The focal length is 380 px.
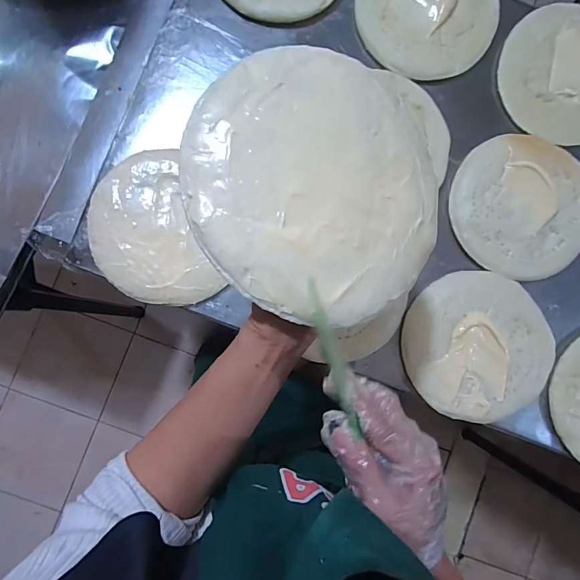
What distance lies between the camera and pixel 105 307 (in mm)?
1211

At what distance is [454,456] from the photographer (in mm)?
1293

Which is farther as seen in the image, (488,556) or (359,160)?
(488,556)

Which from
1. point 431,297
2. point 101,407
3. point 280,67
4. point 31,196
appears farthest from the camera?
point 101,407

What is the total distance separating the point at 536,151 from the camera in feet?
1.796

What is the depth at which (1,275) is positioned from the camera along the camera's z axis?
56.7 cm

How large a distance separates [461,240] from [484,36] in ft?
0.986

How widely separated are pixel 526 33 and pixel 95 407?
55.68 inches

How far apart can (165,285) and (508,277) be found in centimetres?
46.6

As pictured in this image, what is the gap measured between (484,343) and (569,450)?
189 mm

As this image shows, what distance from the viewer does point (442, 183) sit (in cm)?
54.3

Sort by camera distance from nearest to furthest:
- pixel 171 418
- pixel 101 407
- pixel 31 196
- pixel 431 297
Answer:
pixel 171 418 < pixel 431 297 < pixel 31 196 < pixel 101 407

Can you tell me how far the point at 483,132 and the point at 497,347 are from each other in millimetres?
308

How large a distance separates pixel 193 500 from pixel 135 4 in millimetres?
660

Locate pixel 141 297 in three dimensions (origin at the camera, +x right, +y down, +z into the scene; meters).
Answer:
(-0.191, 0.009, 0.497)

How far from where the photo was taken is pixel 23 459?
4.097ft

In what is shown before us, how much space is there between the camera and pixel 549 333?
1.748 feet

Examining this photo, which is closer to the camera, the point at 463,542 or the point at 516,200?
the point at 516,200

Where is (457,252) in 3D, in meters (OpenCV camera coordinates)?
(0.235, -0.053, 0.540)

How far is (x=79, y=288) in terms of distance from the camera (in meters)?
1.290

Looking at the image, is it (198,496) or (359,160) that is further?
(198,496)

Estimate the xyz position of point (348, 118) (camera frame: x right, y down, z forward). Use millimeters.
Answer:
(41, -120, 270)

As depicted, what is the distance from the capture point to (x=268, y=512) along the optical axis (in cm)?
26.7
